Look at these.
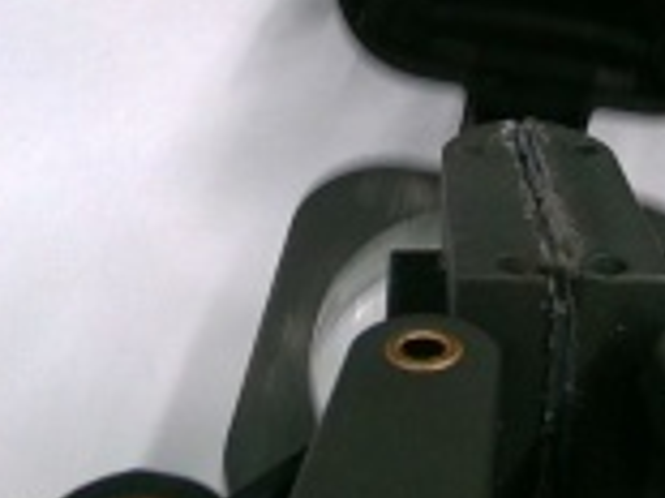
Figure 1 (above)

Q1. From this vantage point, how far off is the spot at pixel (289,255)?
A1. 14.8 cm

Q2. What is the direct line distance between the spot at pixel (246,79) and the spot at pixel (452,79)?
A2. 14.2 cm

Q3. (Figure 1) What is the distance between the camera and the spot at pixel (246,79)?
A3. 30.0 cm

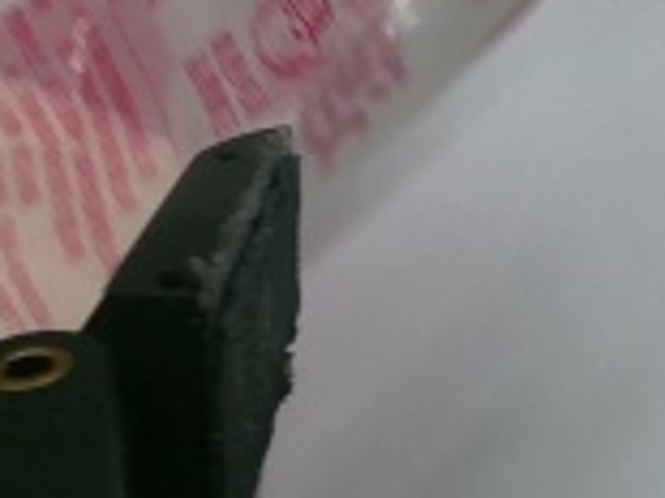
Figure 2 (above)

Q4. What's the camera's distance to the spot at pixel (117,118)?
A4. 16.4 cm

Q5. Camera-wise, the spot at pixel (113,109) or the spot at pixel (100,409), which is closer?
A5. the spot at pixel (100,409)

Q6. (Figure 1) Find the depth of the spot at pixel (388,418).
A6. 6.6 cm

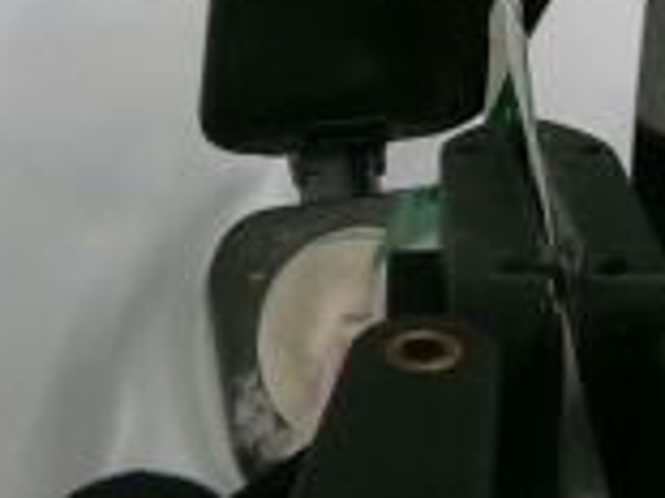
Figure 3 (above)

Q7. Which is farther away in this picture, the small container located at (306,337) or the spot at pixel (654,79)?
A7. the spot at pixel (654,79)

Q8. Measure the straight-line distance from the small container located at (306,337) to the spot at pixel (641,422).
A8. 15.7 cm

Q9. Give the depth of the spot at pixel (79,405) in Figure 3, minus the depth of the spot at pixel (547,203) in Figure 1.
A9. 20.8 cm

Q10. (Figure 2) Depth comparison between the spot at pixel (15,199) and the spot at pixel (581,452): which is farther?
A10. the spot at pixel (581,452)

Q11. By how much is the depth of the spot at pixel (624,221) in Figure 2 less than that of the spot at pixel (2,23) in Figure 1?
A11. 7.2 cm

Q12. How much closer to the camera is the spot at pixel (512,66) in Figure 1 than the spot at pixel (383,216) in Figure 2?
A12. 7.5 cm

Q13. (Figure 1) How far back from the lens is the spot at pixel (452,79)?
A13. 16.9 cm

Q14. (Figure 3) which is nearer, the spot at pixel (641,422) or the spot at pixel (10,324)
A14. the spot at pixel (641,422)

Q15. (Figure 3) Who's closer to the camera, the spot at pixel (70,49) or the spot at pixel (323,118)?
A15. the spot at pixel (323,118)

